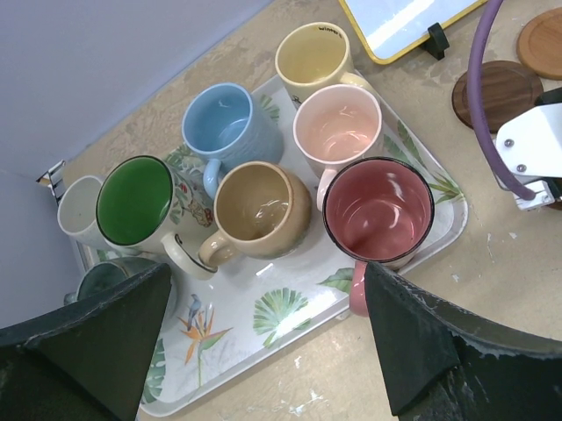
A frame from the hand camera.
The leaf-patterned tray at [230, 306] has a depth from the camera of 41.4 centimetres.
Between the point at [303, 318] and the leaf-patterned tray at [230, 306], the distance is 9.2 centimetres.
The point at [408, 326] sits 9.7 centimetres from the camera.
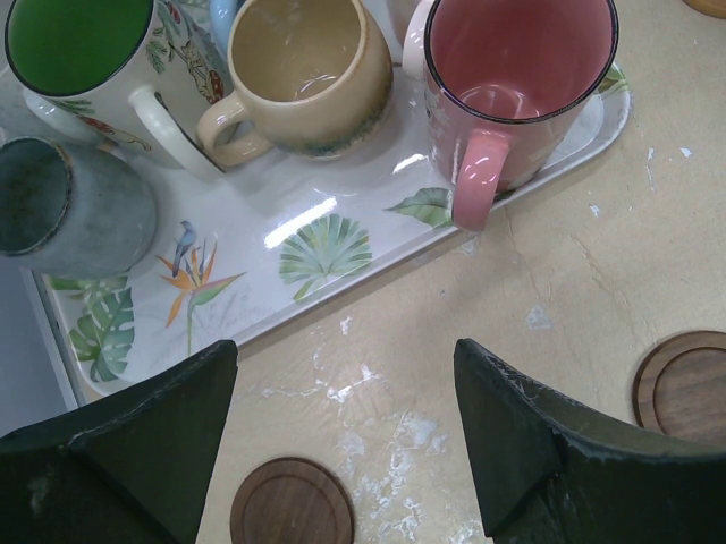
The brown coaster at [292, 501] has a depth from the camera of 30.6 centimetres.
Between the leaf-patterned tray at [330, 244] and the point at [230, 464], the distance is 17.8 centimetres.
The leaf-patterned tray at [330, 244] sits 32.7 centimetres from the camera.
